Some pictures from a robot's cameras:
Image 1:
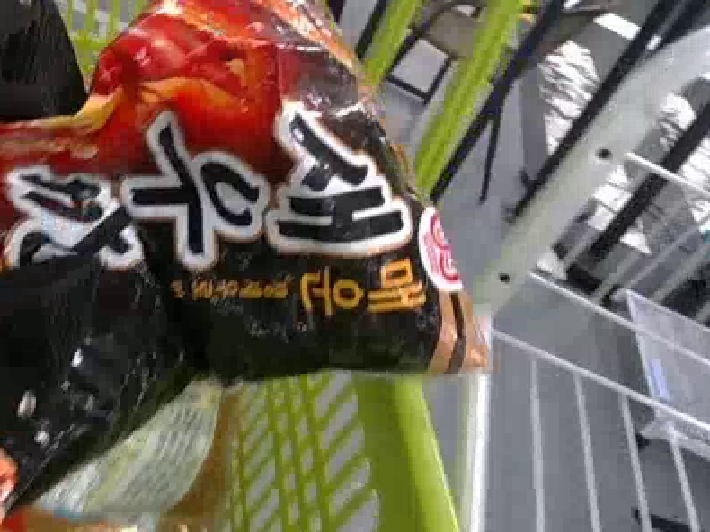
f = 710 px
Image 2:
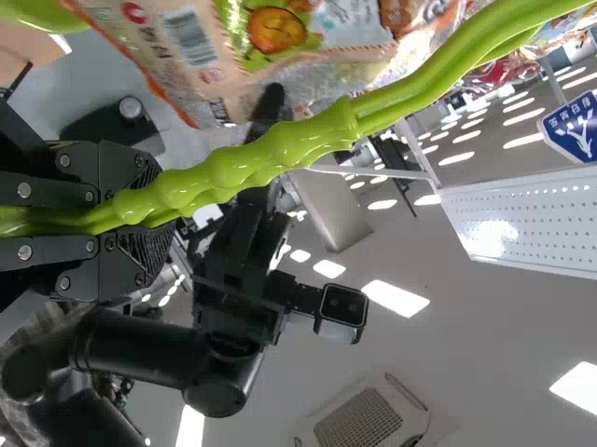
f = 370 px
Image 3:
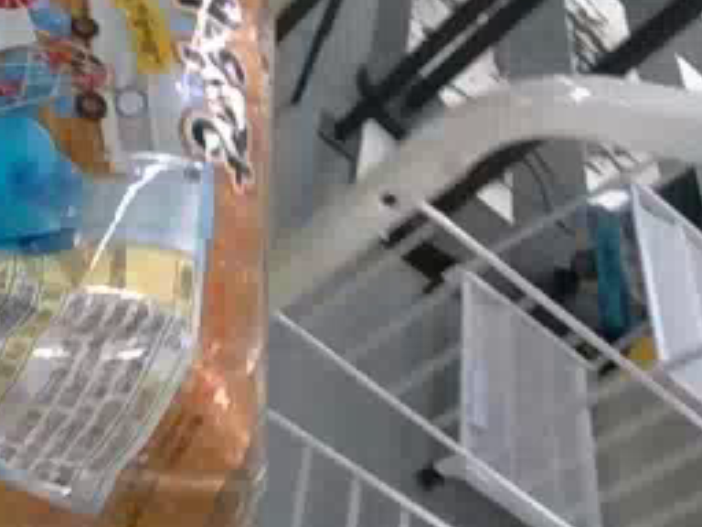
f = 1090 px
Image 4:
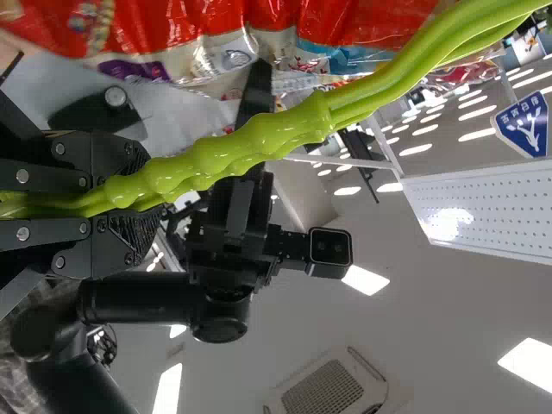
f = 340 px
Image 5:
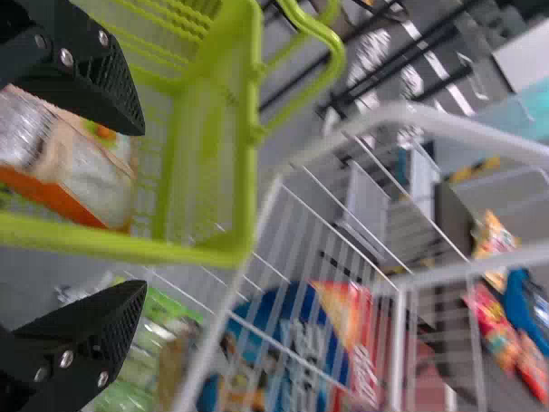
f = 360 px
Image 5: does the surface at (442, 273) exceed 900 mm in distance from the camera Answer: no
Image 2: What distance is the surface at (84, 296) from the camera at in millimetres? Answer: The camera sees the surface at (84, 296) at a depth of 137 mm.
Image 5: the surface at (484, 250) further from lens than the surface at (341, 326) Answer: yes
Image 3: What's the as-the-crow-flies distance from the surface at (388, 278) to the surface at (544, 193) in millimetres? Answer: The actual distance between the surface at (388, 278) and the surface at (544, 193) is close to 851 mm.
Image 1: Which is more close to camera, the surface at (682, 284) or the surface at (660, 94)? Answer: Of the surface at (682, 284) and the surface at (660, 94), the one in front from the camera's view is the surface at (660, 94).
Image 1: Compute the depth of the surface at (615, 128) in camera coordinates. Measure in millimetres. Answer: The estimated depth of the surface at (615, 128) from the camera is 277 mm.
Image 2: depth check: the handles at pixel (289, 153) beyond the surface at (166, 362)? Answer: no
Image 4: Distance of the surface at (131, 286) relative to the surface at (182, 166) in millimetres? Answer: The distance from the surface at (182, 166) to the surface at (131, 286) is 368 mm.
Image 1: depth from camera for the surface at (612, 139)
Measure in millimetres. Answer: The surface at (612, 139) lies at roughly 279 mm from the camera.
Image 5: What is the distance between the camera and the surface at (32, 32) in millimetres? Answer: The z-distance from the camera to the surface at (32, 32) is 108 mm.
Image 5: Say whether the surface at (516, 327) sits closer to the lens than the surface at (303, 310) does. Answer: no
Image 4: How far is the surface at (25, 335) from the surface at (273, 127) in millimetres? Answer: The estimated distance from the surface at (273, 127) to the surface at (25, 335) is 530 mm.
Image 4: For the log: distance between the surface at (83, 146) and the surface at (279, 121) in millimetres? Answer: As the crow flies, the surface at (83, 146) to the surface at (279, 121) is 87 mm.
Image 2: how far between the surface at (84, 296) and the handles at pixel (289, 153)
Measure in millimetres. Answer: The handles at pixel (289, 153) lies at a distance from the surface at (84, 296) of about 94 mm.
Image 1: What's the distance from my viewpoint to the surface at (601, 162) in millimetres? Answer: The distance between the lens and the surface at (601, 162) is 284 mm.
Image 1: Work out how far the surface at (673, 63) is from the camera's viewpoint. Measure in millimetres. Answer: Measured from the camera, the surface at (673, 63) is 259 mm away.
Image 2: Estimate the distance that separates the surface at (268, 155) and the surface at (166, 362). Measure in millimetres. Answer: The Euclidean distance from the surface at (268, 155) to the surface at (166, 362) measures 355 mm.
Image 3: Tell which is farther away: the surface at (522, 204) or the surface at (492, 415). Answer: Of the surface at (522, 204) and the surface at (492, 415), the more remote from the camera is the surface at (522, 204).
